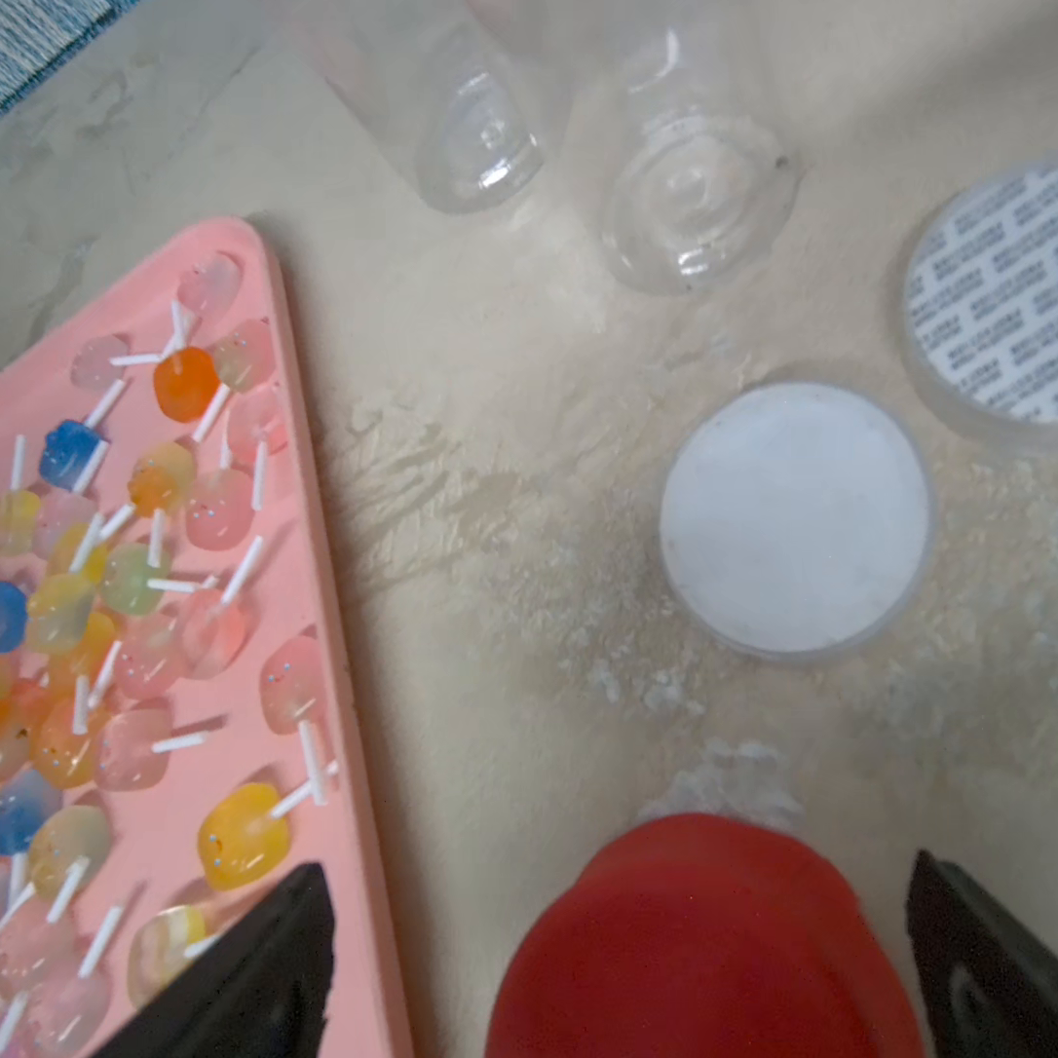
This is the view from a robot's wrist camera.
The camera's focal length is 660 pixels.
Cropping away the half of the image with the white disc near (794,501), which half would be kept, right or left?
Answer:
Left.
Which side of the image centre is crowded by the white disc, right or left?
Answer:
Right.
